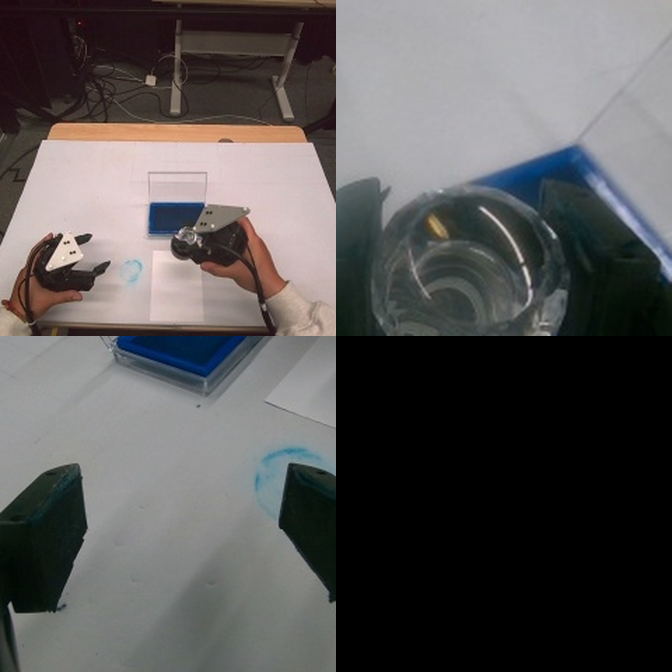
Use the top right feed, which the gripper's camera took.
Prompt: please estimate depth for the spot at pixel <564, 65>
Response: 34.4 cm

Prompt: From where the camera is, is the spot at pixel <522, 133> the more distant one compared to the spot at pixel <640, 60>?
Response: no

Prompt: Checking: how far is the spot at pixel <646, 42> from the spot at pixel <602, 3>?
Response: 5.1 cm

